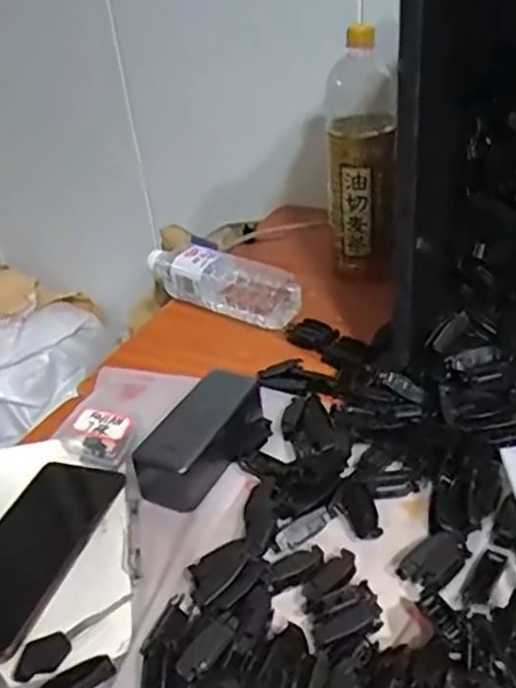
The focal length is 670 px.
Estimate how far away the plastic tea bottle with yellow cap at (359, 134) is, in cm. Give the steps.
Edges: (359, 22), (359, 276)
Physical span ~ 29.5 cm
Span in the image = 276 - 22 = 254 px
Distance = focal length * physical span / span in the image = 670 * 29.5 / 254 = 77.8 cm
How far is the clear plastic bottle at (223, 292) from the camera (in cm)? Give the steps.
Edges: (147, 259), (300, 307)
Physical span ~ 19.0 cm
Span in the image = sqrt((300 - 147)**2 + (307 - 259)**2) = 160 px
Distance = focal length * physical span / span in the image = 670 * 19.0 / 160 = 79.6 cm
